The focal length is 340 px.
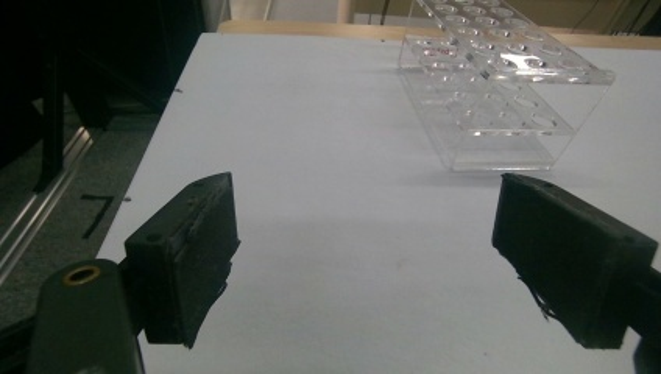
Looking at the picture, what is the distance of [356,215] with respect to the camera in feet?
0.661

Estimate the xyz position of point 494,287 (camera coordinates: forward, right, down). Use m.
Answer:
(0.174, 0.085, 0.052)

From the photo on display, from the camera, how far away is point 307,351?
0.476 feet

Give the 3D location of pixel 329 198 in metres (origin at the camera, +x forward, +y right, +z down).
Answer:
(0.210, 0.000, 0.007)

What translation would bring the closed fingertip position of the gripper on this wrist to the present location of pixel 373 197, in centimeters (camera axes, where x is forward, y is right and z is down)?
(10.2, 1.7, 0.4)

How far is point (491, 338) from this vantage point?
0.155 meters

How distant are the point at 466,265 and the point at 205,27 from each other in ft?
4.483

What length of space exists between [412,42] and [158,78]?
115.4cm

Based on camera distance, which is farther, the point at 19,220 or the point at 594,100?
the point at 19,220

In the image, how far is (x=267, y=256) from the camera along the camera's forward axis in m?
0.177

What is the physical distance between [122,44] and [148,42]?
8.0 centimetres

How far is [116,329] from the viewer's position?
0.049 meters

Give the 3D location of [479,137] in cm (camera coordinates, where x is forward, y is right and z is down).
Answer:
(23.5, 10.4, -3.4)

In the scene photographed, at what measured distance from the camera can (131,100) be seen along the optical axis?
3.933 feet

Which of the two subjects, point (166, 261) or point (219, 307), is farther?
point (219, 307)

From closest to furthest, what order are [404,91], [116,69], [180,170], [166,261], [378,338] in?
[166,261]
[378,338]
[180,170]
[404,91]
[116,69]

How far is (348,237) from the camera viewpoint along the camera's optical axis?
0.190 metres

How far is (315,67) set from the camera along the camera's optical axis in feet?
1.087

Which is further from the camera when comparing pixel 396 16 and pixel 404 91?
pixel 396 16

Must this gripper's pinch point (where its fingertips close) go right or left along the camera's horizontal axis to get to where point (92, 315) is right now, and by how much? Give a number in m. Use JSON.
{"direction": "left", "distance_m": 0.046}

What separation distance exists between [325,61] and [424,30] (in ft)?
0.328

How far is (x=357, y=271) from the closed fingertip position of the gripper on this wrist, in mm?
76

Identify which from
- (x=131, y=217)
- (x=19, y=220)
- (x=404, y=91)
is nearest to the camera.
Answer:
(x=131, y=217)

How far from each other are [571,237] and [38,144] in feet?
4.537

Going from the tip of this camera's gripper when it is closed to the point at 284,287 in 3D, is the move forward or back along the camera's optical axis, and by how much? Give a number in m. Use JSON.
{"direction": "forward", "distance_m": 0.054}

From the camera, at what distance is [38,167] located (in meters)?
1.042
